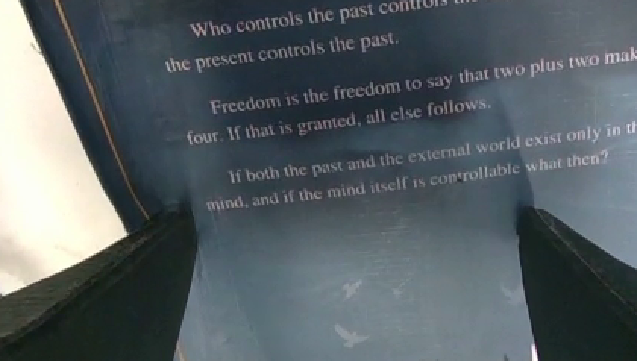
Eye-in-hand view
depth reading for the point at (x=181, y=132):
0.140 metres
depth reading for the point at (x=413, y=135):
0.137 metres
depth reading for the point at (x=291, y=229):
0.150 metres
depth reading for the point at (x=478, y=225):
0.146 metres
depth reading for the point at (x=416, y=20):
0.126 metres
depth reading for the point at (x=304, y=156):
0.141 metres
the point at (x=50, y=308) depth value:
0.093 metres
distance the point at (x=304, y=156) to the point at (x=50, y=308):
0.062 metres
